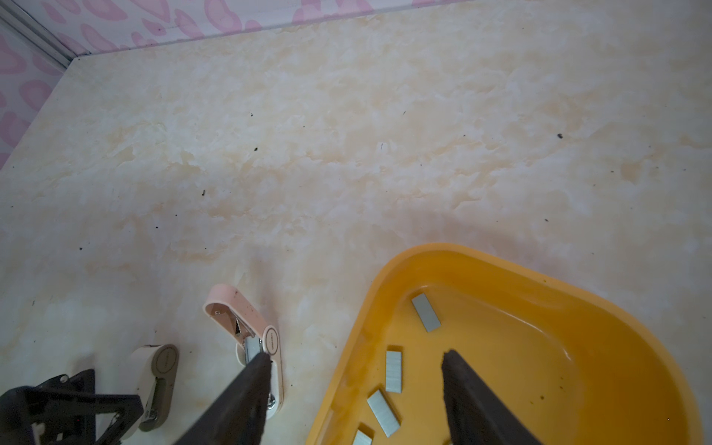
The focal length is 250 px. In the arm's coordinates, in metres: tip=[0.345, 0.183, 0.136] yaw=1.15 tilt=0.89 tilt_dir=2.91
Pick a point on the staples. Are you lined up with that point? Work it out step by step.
Staples: pixel (393, 371)
Going straight down, the gripper lands at: (385, 348)
Error right in the image: about 0.007 m
Error up in the image: about -0.016 m
Image right, in the arm's axes = (cos(yaw), sin(yaw)) = (cos(1.15), sin(1.15)) = (0.408, 0.913)
Image up, in the arm's axes = (-sin(yaw), cos(yaw)) = (-0.913, 0.408)
Move = error right * image right + error up * image up = 0.007 * (0.408, 0.913) + (-0.016) * (-0.913, 0.408) = (0.017, 0.000) m
New position = tip + move = (0.345, 0.183) + (0.017, 0.000) = (0.362, 0.183) m
Length of the move = sqrt(0.017^2 + 0.000^2) = 0.017 m
Lined up (within 0.02 m)? 0.017 < 0.02, so yes
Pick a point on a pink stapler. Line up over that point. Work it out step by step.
Pink stapler: pixel (247, 346)
Going straight down, the gripper lands at: (385, 348)
Error right in the image: about -0.114 m
Error up in the image: about 0.002 m
Image right, in the arm's axes = (cos(yaw), sin(yaw)) = (cos(1.15), sin(1.15)) = (0.408, 0.913)
Image up, in the arm's axes = (-sin(yaw), cos(yaw)) = (-0.913, 0.408)
Move = error right * image right + error up * image up = -0.114 * (0.408, 0.913) + 0.002 * (-0.913, 0.408) = (-0.048, -0.103) m
New position = tip + move = (0.345, 0.183) + (-0.048, -0.103) = (0.297, 0.080) m
Length of the move = sqrt((-0.048)^2 + (-0.103)^2) = 0.114 m
Lined up already (within 0.02 m)? 0.114 >= 0.02, so no
